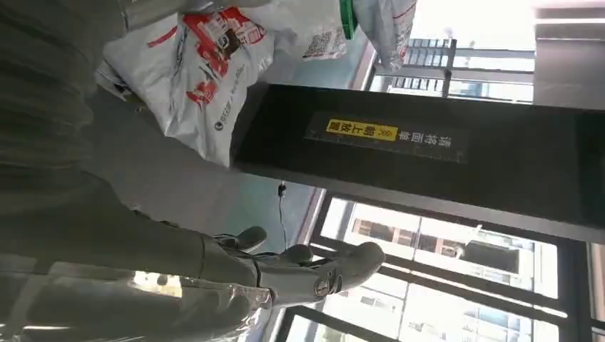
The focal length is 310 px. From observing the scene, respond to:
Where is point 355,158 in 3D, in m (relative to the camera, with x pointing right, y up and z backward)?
(0.064, 0.018, -0.373)

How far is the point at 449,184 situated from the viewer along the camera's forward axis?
32.9cm

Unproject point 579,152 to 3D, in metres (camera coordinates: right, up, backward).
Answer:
(0.274, 0.020, -0.302)

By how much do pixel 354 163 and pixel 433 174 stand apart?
0.290 ft

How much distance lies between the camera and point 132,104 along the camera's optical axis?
10.31 inches

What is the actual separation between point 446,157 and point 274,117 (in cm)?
22.8

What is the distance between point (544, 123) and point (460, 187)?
0.373 feet

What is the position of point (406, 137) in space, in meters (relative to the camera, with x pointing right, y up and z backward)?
(0.122, 0.043, -0.364)

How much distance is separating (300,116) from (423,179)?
0.585ft

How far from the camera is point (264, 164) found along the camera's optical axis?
40.1cm

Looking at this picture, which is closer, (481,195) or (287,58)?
(481,195)

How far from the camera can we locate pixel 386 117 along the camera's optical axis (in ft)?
1.258

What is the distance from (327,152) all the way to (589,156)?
0.265 m

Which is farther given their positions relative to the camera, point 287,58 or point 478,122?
point 287,58

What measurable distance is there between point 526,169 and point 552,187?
1.06 inches

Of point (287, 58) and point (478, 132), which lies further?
point (287, 58)

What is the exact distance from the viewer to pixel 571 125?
31.7 cm

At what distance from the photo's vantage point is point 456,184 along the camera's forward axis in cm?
32.6

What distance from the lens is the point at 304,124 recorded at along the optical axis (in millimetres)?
412

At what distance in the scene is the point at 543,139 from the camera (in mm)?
318

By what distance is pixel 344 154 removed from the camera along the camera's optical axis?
0.379m
